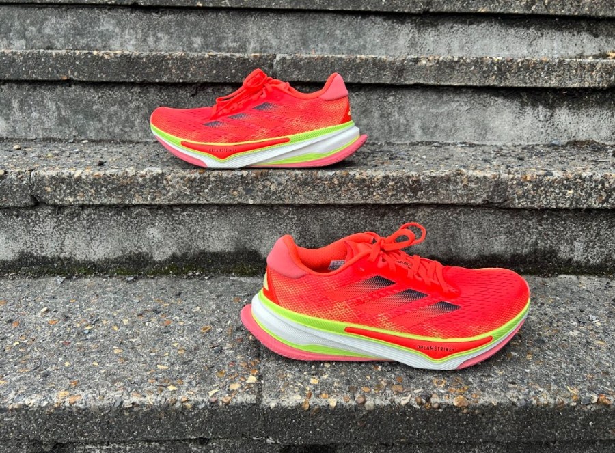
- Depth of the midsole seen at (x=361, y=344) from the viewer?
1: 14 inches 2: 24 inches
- 2
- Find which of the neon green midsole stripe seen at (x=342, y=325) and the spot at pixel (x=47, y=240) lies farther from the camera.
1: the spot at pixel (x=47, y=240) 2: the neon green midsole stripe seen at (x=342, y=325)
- 1
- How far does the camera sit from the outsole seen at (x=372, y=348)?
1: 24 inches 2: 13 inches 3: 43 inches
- 1
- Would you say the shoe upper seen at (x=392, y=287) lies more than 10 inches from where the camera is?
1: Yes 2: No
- 1
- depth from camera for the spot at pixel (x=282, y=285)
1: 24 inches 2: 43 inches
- 1
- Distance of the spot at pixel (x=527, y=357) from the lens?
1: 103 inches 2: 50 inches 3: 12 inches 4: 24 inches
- 4
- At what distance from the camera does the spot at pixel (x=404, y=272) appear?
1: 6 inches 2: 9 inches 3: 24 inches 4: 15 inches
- 3
